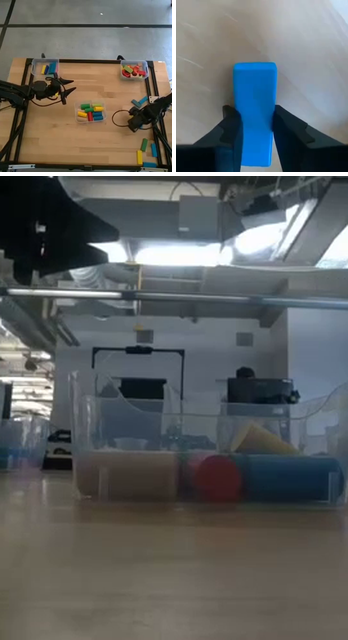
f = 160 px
* **three-part end effector move to the blue block near (254, 90):** Left 0.5 centimeters, then up 2.2 centimeters, then back 1.5 centimeters
